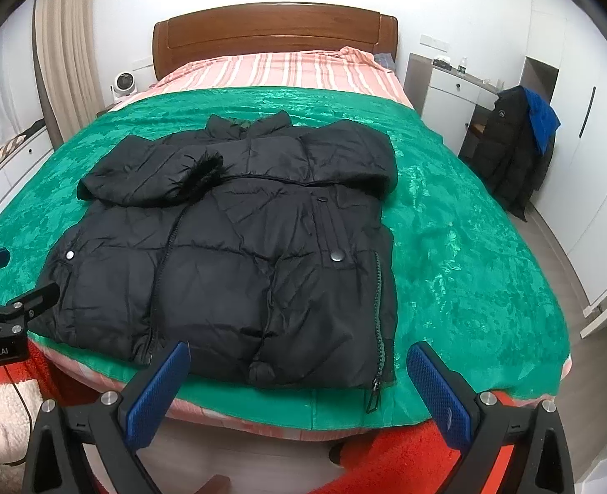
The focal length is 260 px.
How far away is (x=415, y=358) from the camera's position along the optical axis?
0.309 ft

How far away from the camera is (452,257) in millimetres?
346

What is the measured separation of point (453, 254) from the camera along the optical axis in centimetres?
35.2

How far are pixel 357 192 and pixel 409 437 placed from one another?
0.33 m

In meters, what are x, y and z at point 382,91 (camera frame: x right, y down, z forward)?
(0.453, -0.905, 1.223)

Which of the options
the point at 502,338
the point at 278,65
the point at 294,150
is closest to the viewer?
the point at 502,338

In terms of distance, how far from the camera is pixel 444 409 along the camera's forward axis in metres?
0.07

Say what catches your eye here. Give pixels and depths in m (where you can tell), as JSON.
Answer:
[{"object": "bed", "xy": [277, 70], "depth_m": 1.302}, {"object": "dark coat", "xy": [509, 149]}, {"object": "wooden headboard", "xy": [273, 32]}, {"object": "white cabinet", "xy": [447, 99], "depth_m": 1.386}]

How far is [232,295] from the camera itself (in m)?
0.23

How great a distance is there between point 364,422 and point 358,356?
105 mm

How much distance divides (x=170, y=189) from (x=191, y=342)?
21.0 cm

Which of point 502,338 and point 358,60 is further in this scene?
point 358,60

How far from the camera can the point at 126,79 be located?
1.45 meters

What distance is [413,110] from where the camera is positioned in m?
1.06

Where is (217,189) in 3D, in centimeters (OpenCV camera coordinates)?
(-12.5, -8.4, 34.9)

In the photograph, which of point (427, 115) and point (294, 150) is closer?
point (294, 150)

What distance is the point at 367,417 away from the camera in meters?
0.22

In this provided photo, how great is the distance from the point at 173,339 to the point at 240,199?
0.20 meters
